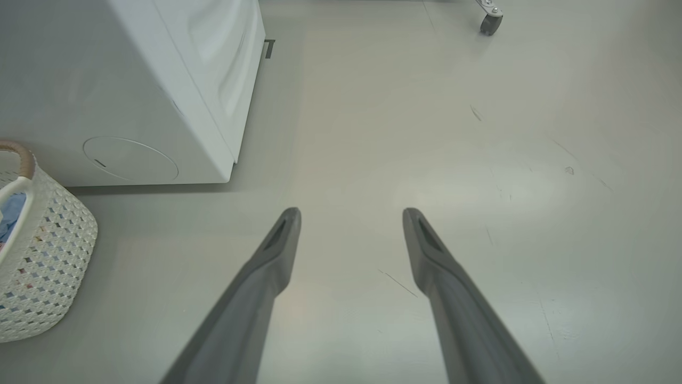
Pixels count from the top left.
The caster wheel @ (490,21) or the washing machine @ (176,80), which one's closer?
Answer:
the washing machine
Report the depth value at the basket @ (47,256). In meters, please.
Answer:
Somewhere near 0.282 meters.
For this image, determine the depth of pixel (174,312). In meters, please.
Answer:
Approximately 0.331 meters.
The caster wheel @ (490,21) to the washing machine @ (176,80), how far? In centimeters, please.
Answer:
I'd say 76.8 centimeters.
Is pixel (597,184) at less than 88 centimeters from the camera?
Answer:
yes
